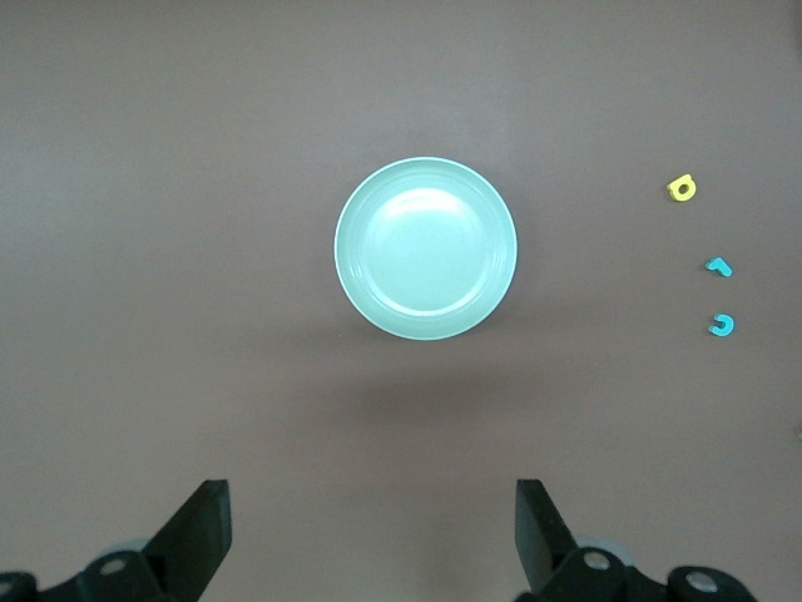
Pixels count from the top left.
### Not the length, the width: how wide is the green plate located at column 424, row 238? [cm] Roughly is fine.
around 20cm

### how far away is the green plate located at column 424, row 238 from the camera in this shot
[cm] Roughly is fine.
around 54cm

